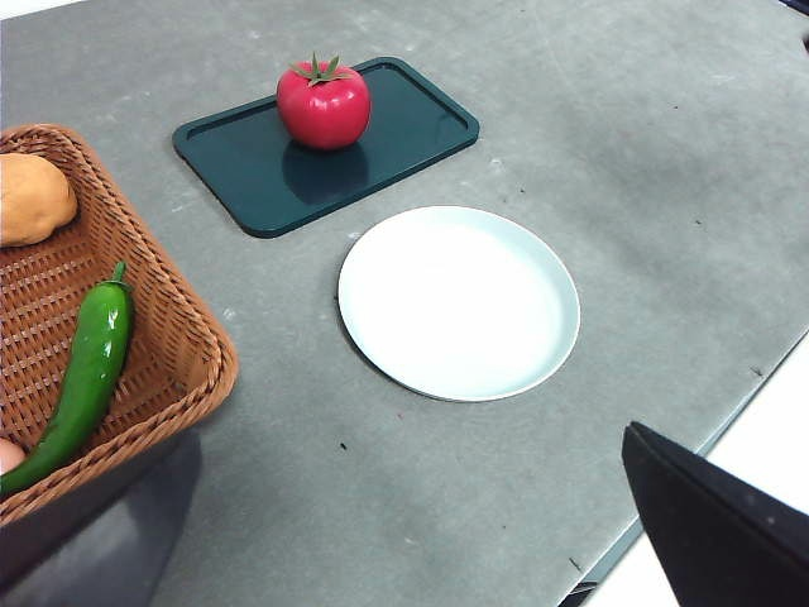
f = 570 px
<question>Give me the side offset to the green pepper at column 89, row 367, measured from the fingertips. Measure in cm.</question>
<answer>19.9 cm left</answer>
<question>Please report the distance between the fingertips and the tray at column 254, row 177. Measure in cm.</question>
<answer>roughly 44.1 cm</answer>
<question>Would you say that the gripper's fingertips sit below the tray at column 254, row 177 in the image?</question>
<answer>yes</answer>
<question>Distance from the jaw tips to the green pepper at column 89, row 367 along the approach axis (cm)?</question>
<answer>roughly 21.1 cm</answer>
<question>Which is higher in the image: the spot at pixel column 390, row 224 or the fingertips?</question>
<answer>the spot at pixel column 390, row 224</answer>
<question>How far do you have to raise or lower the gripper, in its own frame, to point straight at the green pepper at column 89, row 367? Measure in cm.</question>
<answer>8.8 cm down</answer>
